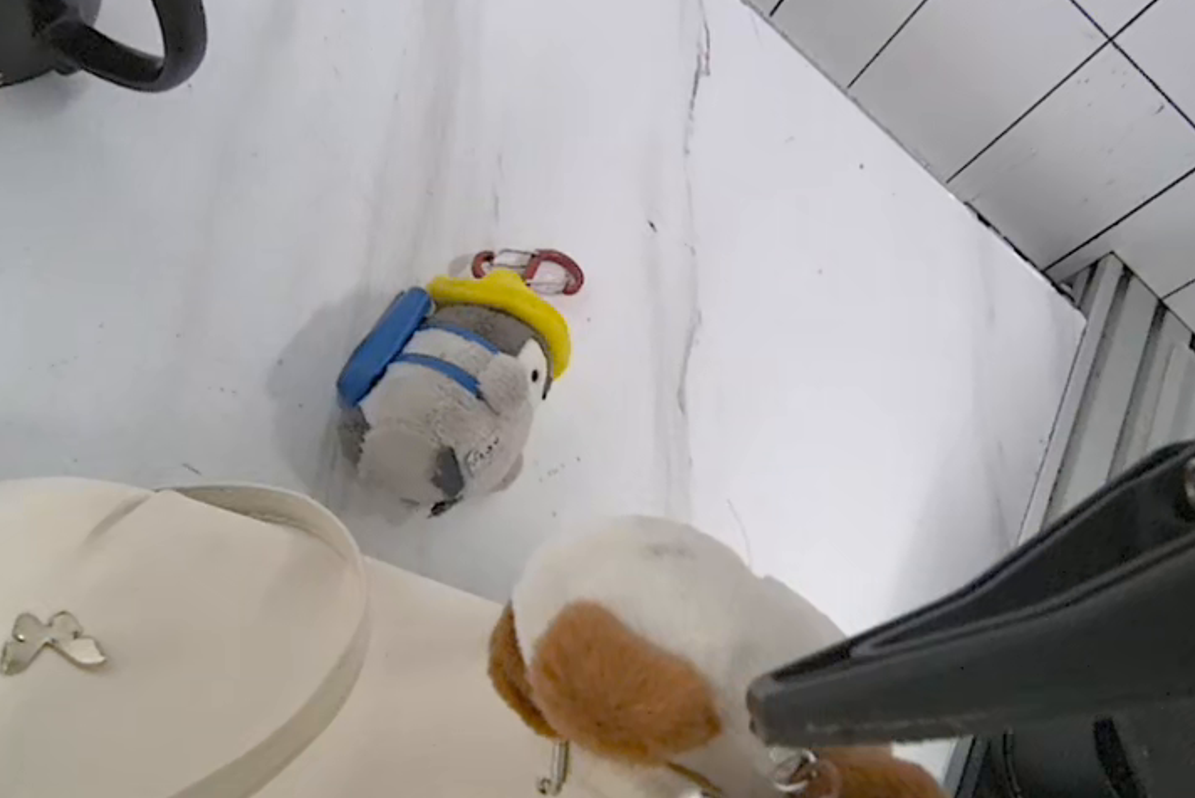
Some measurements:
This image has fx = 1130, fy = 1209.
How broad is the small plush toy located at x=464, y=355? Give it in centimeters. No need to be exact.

6 cm wide.

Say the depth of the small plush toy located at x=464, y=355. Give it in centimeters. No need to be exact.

38 cm.

